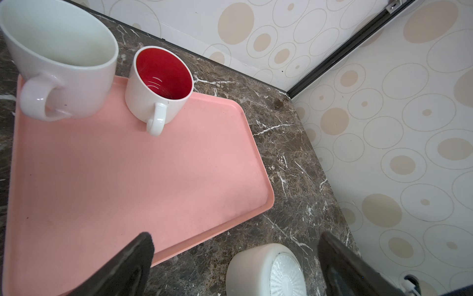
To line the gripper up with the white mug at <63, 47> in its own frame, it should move 192 millimetres to the left and 99 millimetres up.
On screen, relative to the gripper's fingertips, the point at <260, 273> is lower.
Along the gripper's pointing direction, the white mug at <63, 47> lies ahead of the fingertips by 156 millimetres.
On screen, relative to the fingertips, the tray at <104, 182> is higher.
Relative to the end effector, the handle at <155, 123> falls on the left.
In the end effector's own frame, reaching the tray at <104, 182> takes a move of 163 millimetres to the left, 43 millimetres down and 110 millimetres forward.
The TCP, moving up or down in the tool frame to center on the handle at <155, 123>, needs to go 13 millimetres up.
